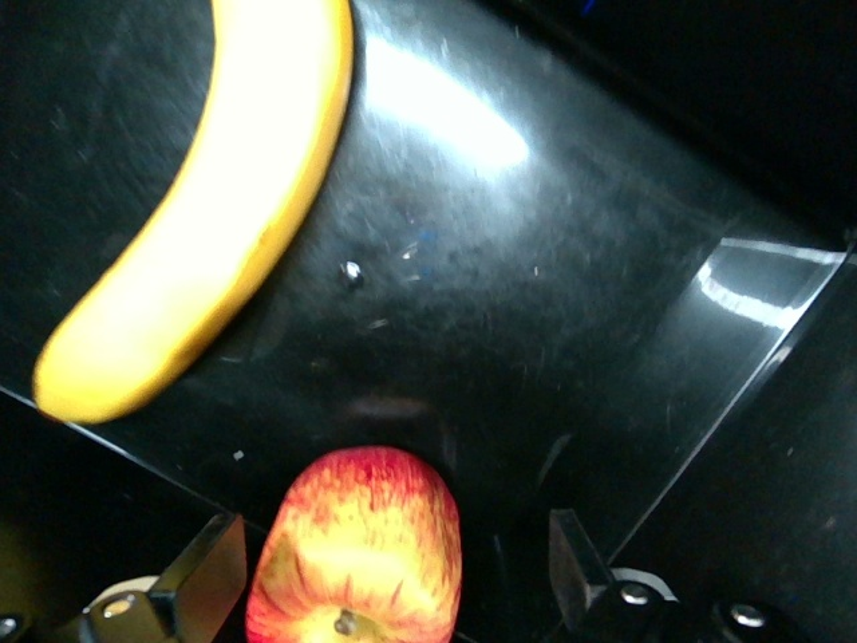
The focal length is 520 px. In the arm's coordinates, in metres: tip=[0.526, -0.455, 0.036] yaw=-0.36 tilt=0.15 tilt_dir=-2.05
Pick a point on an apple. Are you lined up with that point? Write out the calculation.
Apple: pixel (362, 555)
Where the gripper would land: (400, 523)
Offset right in the picture ~ -0.009 m
Offset up in the picture ~ 0.001 m
Picture right, in the arm's axes = (cos(yaw), sin(yaw)) = (cos(-0.36), sin(-0.36)) = (0.936, -0.352)
Picture up, in the arm's axes = (-sin(yaw), cos(yaw)) = (0.352, 0.936)
Move = offset right * picture right + offset up * picture up = -0.009 * (0.936, -0.352) + 0.001 * (0.352, 0.936) = (-0.008, 0.004) m
Target = tip + move = (0.526, -0.455) + (-0.008, 0.004) = (0.518, -0.451) m
Length of the move = sqrt((-0.008)**2 + 0.004**2) = 0.009 m
Lined up (within 0.02 m)? 0.009 < 0.02, so yes
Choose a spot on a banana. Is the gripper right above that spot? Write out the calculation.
Banana: pixel (206, 248)
Where the gripper would land: (400, 523)
Offset right in the picture ~ -0.055 m
Offset up in the picture ~ 0.087 m
Picture right, in the arm's axes = (cos(yaw), sin(yaw)) = (cos(-0.36), sin(-0.36)) = (0.936, -0.352)
Picture up, in the arm's axes = (-sin(yaw), cos(yaw)) = (0.352, 0.936)
Move = offset right * picture right + offset up * picture up = -0.055 * (0.936, -0.352) + 0.087 * (0.352, 0.936) = (-0.021, 0.101) m
Target = tip + move = (0.526, -0.455) + (-0.021, 0.101) = (0.505, -0.354) m
Length of the move = sqrt((-0.021)**2 + 0.101**2) = 0.103 m
Lined up (within 0.02 m)? 0.103 >= 0.02, so no
